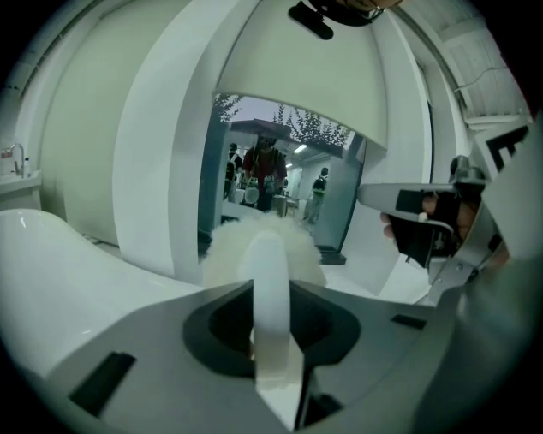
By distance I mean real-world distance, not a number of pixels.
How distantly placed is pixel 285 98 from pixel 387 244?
0.736m

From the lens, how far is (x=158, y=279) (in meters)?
0.256

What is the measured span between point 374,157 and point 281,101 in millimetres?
558

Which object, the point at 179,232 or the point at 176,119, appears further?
the point at 179,232

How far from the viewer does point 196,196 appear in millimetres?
426

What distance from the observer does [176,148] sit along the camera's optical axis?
234 mm

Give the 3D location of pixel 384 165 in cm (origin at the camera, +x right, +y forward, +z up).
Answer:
(56.0, 50.0, 25.6)

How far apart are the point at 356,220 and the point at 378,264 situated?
27.6cm

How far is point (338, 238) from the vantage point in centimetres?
79.3

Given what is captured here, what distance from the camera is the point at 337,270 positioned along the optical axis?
0.637 m

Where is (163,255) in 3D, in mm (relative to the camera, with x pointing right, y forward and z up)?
(-289, 277, -104)

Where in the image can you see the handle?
(272,290)

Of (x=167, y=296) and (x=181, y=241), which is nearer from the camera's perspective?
(x=167, y=296)

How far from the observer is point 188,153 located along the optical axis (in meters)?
0.302

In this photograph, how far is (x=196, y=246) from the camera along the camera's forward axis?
1.563ft

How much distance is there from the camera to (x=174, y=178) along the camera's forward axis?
0.259 meters

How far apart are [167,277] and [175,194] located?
0.222 m

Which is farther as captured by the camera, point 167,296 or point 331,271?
point 331,271
